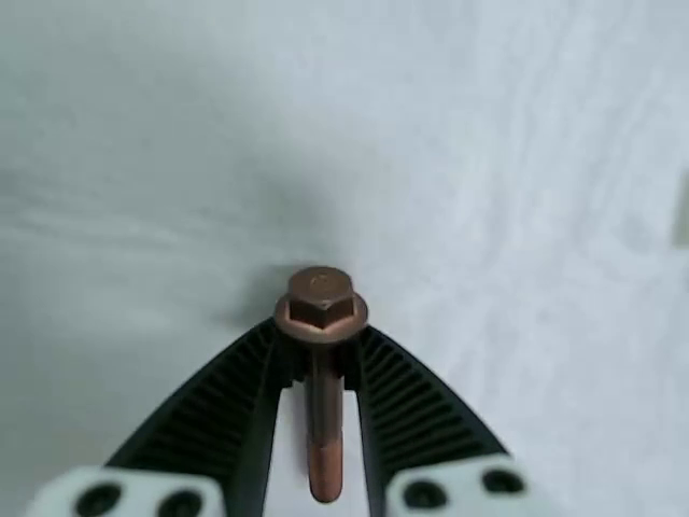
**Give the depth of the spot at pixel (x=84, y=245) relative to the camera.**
I'd say 4.8 in.

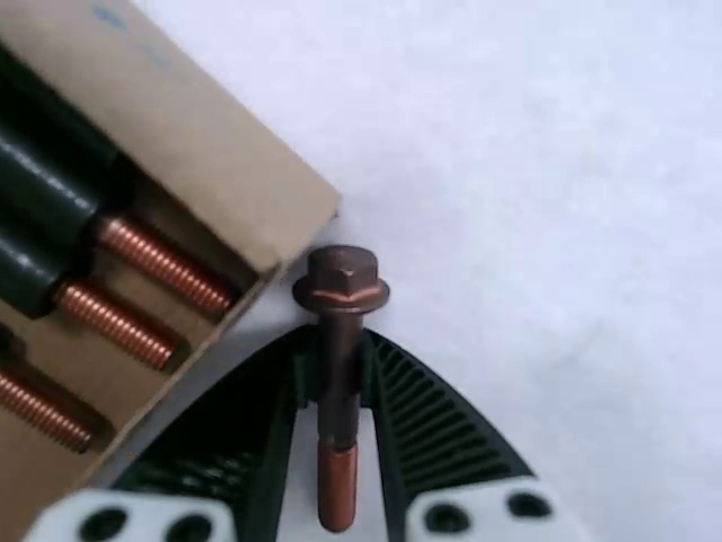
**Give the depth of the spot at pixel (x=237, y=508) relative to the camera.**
I'd say 3.0 in.

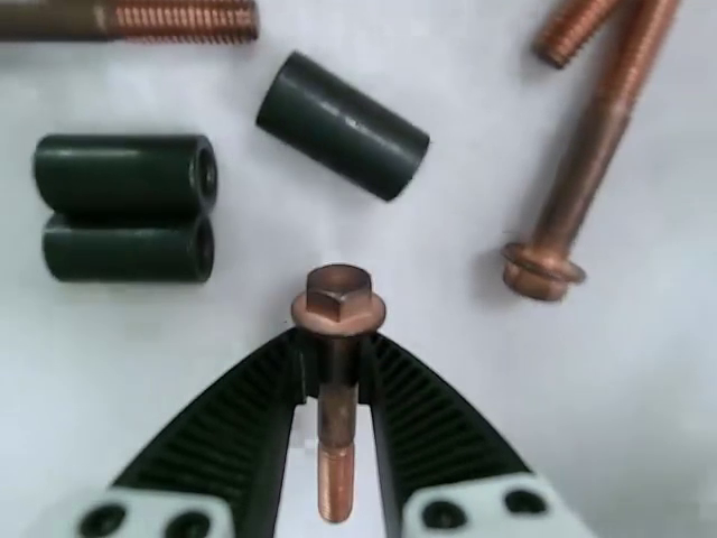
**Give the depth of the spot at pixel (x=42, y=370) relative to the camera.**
I'd say 5.7 in.

